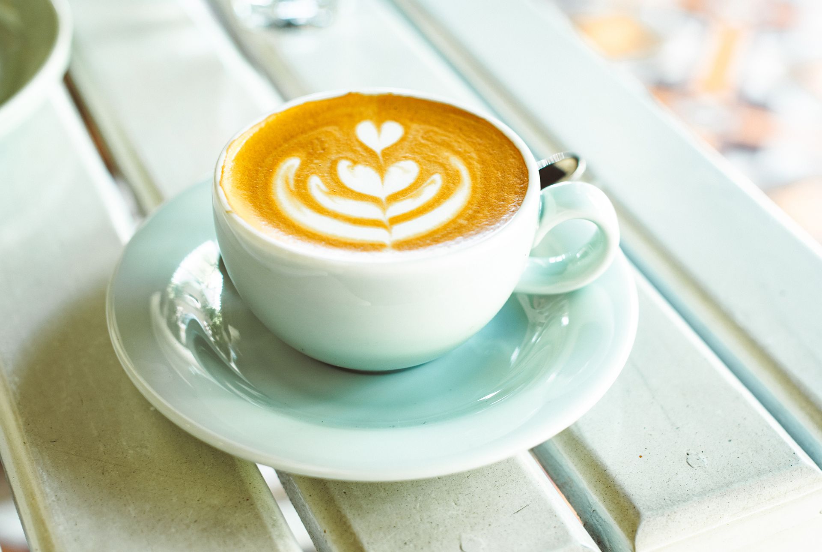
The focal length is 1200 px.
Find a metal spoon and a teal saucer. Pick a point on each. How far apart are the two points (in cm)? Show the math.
Metal spoon: pixel (560, 168), depth: about 41.1 cm
Teal saucer: pixel (346, 405), depth: about 34.8 cm
Difference in the image plane: about 10.2 cm
Depth difference = 41.1 - 34.8 = 6.3 cm
Total distance = sqrt(difference in the image plane^2 + depth difference^2) = sqrt(10.2^2 + 6.3^2) = 12.0 cm
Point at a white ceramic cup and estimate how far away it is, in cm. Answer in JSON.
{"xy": [410, 282], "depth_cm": 32.6}
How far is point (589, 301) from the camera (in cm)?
36.8
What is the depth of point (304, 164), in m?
0.371
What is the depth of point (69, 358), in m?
0.379
